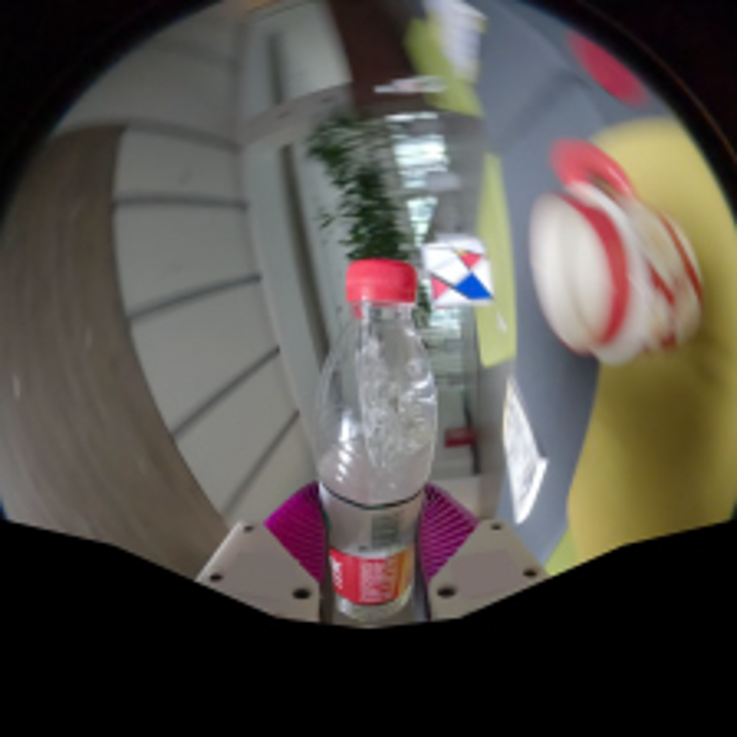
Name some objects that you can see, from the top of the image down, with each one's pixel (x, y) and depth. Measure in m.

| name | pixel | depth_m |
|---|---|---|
| green plant | [356, 152] | 3.183 |
| white paper sign | [458, 268] | 0.894 |
| white paper sign | [524, 462] | 0.595 |

